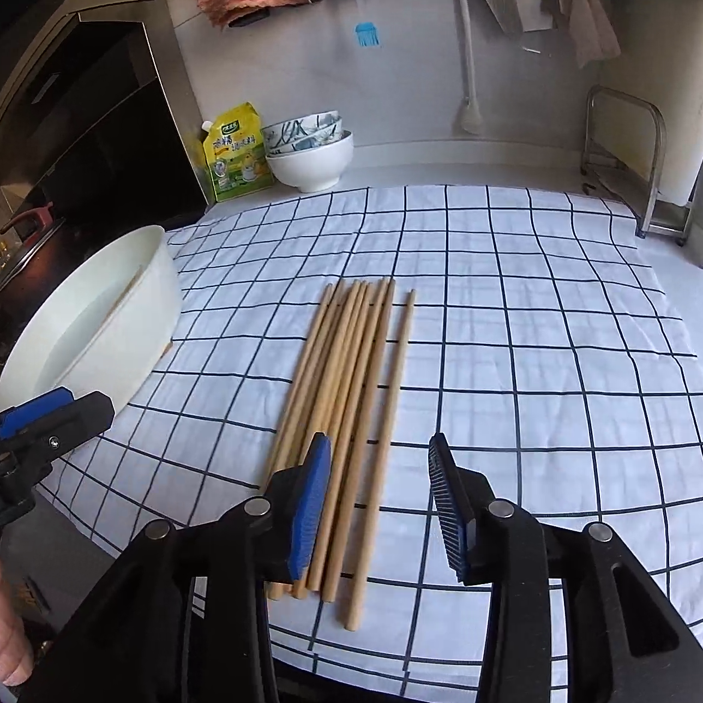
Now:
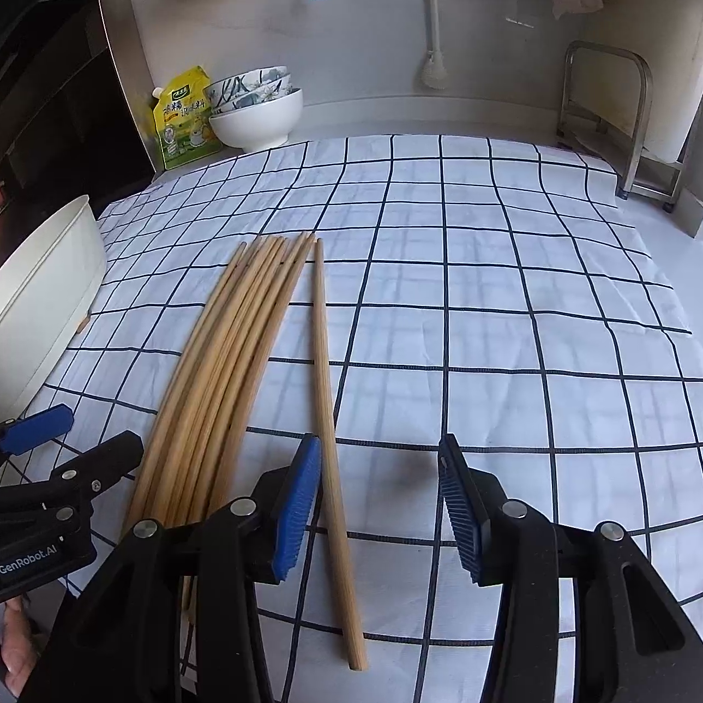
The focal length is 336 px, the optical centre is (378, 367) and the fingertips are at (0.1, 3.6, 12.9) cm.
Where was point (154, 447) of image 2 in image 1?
[281, 459]
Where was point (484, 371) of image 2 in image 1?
[542, 393]
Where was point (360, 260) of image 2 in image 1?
[438, 305]
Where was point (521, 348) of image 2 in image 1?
[567, 375]
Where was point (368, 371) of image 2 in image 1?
[459, 395]
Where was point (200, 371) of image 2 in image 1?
[319, 397]
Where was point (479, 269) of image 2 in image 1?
[532, 312]
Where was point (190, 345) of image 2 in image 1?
[300, 374]
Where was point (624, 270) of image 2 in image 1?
[643, 308]
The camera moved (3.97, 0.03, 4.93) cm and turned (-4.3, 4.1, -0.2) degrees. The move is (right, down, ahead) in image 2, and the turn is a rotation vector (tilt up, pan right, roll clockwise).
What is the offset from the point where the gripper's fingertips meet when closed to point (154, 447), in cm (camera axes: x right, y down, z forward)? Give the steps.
Match in image 1: (281, 459)
Lens distortion: too large to triangulate
Estimated depth ≈ 13.3 cm
Right of the camera ≈ -10.9 cm
Down from the camera ≈ 3.9 cm
Offset = (right, down, depth) - fingertips = (-10.9, 3.9, 13.3) - (0.1, 3.6, 12.9) = (-11.0, 0.3, 0.4) cm
If I closed now, would that point be between the fingertips? no
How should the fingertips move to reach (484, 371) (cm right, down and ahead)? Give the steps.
Match in image 1: (542, 393)
Lens distortion: too large to triangulate
Estimated depth ≈ 15.1 cm
Right of the camera = (x - centre x) * depth / focal length = (484 - 378) * 15.1 / 336 = 4.8 cm
Down from the camera = (y - centre y) * depth / focal length = (371 - 367) * 15.1 / 336 = 0.2 cm
Offset = (right, down, depth) - fingertips = (4.8, 0.2, 15.1) - (0.1, 3.6, 12.9) = (4.7, -3.4, 2.2) cm
If I closed now, would that point be between the fingertips? no
